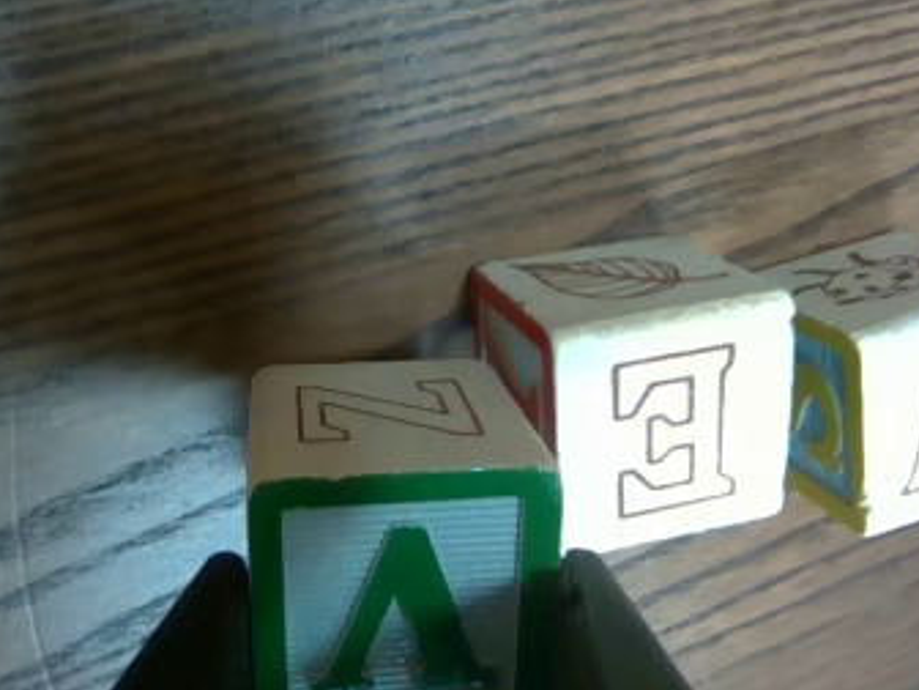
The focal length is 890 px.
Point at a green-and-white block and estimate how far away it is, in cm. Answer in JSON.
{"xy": [403, 477], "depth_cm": 8.3}
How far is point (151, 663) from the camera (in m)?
0.069
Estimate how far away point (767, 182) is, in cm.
13.1
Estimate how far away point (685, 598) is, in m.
0.151
